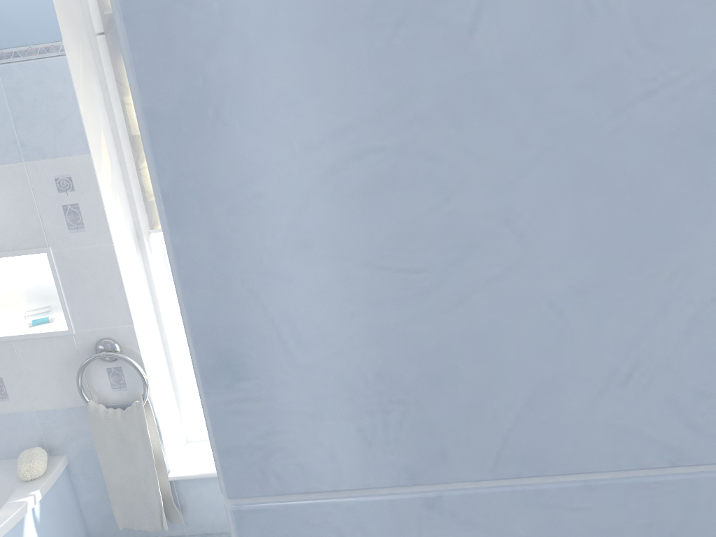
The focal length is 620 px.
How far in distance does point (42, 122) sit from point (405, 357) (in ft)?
7.66

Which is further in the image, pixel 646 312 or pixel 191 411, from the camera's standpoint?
pixel 191 411

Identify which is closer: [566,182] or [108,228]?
[566,182]

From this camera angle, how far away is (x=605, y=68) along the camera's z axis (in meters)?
0.19

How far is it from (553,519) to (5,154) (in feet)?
8.06

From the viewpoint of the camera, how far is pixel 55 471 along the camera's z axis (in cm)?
252

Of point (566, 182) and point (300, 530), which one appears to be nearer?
point (566, 182)

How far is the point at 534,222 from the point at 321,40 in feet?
0.29

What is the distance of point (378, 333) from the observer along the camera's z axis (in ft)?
0.72

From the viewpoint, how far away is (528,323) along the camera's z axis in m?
0.22

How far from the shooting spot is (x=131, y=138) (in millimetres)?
2360

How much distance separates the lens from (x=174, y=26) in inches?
7.6

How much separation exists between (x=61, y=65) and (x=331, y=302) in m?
2.27

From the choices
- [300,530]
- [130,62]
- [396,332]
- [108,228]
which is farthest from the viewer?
[108,228]

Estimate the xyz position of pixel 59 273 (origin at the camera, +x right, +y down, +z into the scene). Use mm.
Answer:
(-1138, 17, 2361)

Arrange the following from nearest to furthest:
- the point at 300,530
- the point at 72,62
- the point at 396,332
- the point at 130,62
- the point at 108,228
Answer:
the point at 130,62
the point at 396,332
the point at 300,530
the point at 72,62
the point at 108,228

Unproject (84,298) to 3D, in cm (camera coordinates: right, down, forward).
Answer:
(-106, 12, 239)

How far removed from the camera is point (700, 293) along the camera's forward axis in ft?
0.69

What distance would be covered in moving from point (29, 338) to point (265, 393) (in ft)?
8.41

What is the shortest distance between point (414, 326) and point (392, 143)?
6cm

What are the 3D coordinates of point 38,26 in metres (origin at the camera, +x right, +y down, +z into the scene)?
(-1.08, -0.81, 2.09)

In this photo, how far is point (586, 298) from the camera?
21cm

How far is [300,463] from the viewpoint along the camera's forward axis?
239 millimetres
